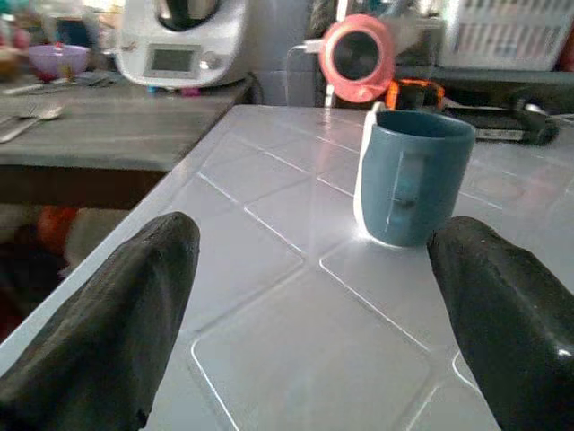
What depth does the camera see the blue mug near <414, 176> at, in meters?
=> 0.24
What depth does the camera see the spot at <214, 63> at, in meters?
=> 0.77
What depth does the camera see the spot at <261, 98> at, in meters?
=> 1.07
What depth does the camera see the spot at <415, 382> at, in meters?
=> 0.18
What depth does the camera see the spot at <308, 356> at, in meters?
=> 0.19
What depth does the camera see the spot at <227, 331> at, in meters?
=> 0.20
